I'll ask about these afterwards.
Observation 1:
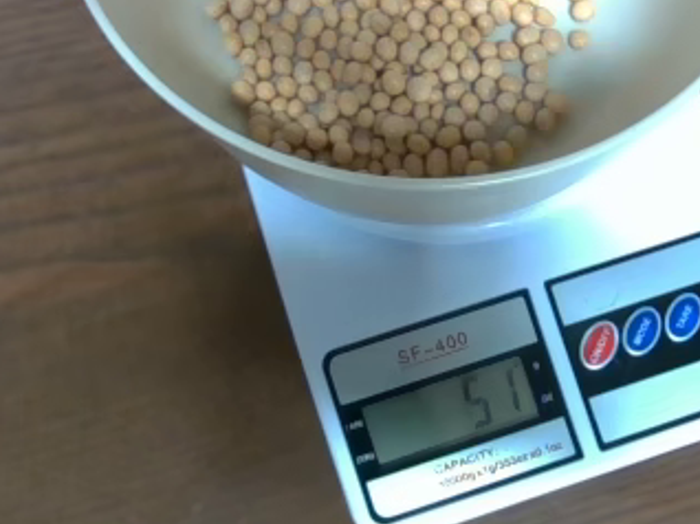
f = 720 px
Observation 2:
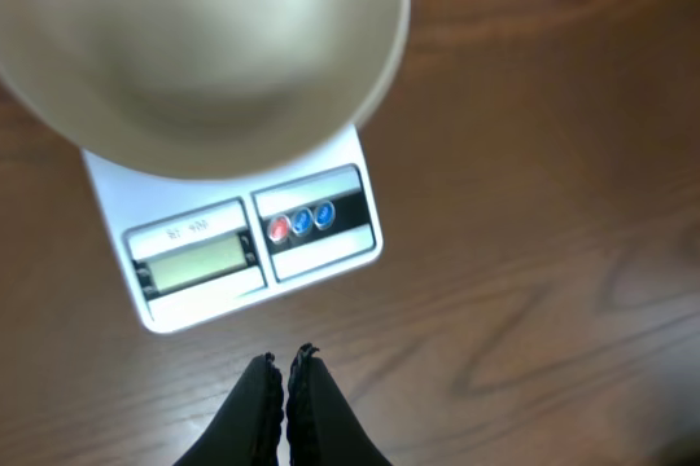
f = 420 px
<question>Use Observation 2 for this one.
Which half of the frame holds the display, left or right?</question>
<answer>left</answer>
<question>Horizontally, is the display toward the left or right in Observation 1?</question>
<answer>right</answer>
